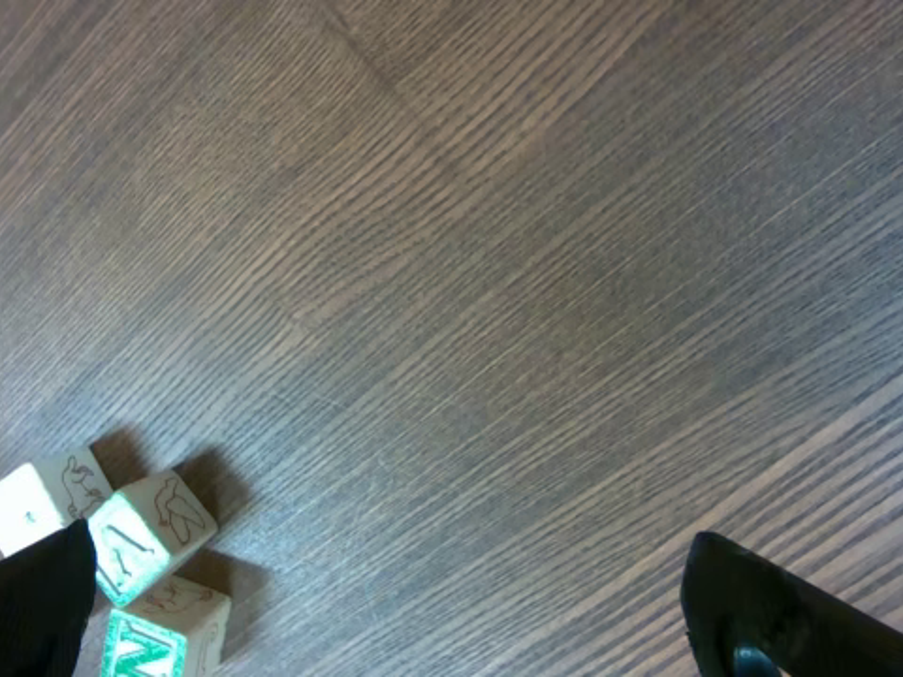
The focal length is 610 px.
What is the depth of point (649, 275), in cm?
18.4
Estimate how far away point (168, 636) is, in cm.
19.5
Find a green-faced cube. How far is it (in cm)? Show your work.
Location: (151, 525)
Edge pixels: (111, 496), (171, 571)
Apparent size = √((171 - 111)² + (571 - 496)²) = 96 px
Physical size ≈ 3.1 cm
Depth = focal length × physical size / apparent size = 610 × 3.1 / 96 = 19.7 cm
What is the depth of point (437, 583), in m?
0.204
